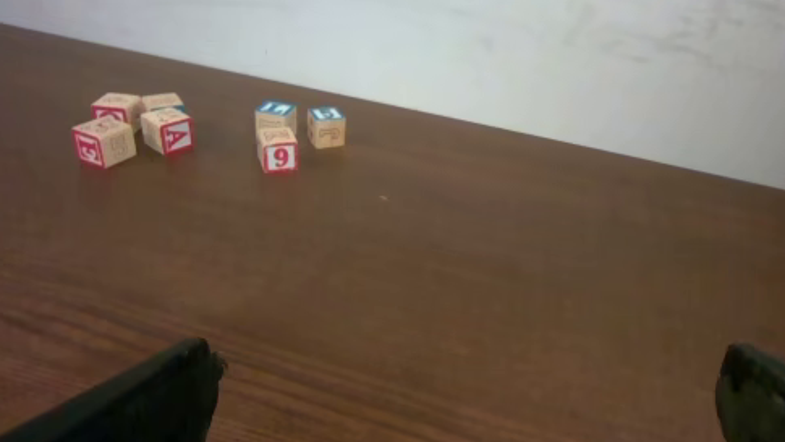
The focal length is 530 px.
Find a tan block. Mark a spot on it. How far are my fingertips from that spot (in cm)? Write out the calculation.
Where the fingertips would meet: at (463, 367), depth ≈ 9.5 cm
Tan block: at (104, 136), depth ≈ 42.4 cm
Forward = object depth − fingertip depth = 42.4 − 9.5 = 32.9 cm
Right of the fingertips ≈ -29.3 cm
Down from the fingertips ≈ -6.6 cm
Distance = √(forward² + right² + down²) = √(32.9² + (-29.3)² + (-6.6)²) = 44.5 cm
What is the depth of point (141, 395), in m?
0.07
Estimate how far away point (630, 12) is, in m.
0.55
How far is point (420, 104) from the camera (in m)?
0.64
